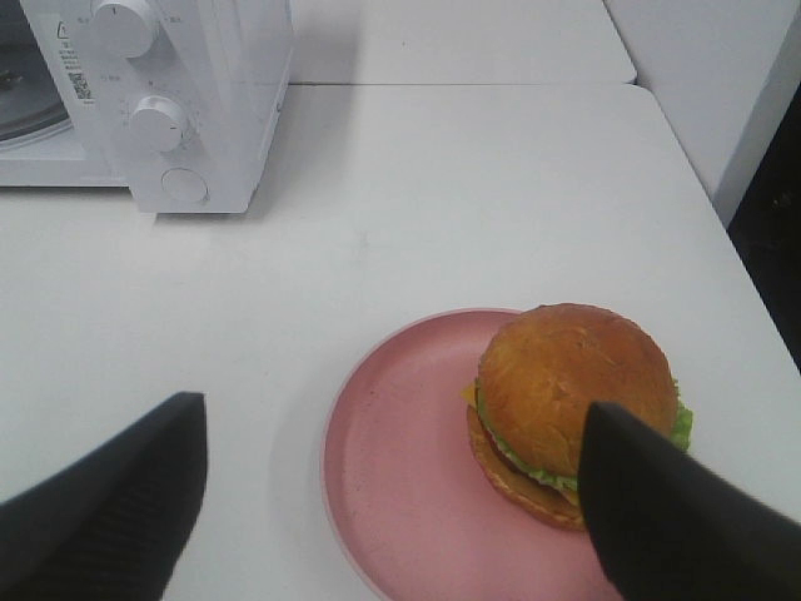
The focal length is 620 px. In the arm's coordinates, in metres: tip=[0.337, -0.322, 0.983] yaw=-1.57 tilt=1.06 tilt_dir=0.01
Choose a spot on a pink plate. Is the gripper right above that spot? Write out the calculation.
Pink plate: at (402, 482)
Going straight down, the gripper lands: below the picture
Error right in the picture: about 0.003 m
Error up in the picture: about 0.087 m
Picture right, in the arm's axes = (cos(yaw), sin(yaw)) = (cos(-1.57), sin(-1.57)) = (0.001, -1.000)
Picture up, in the arm's axes = (-sin(yaw), cos(yaw)) = (1.000, 0.001)
Move = error right * picture right + error up * picture up = 0.003 * (0.001, -1.000) + 0.087 * (1.000, 0.001) = (0.087, -0.003) m
Target = tip + move = (0.337, -0.322) + (0.087, -0.003) = (0.424, -0.325) m
Length of the move = sqrt(0.087^2 + (-0.003)^2) = 0.087 m
Lined up (within 0.02 m)? 0.087 >= 0.02, so no
